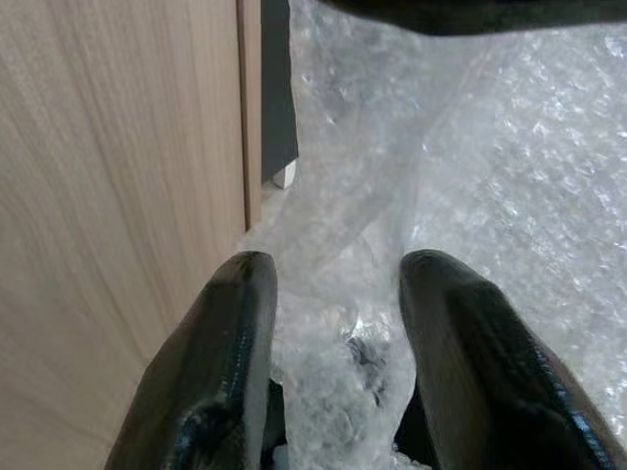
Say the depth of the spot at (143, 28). 224 millimetres
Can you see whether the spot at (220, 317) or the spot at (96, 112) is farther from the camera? The spot at (96, 112)
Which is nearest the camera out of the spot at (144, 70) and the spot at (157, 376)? The spot at (157, 376)
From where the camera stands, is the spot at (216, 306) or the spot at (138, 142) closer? The spot at (216, 306)
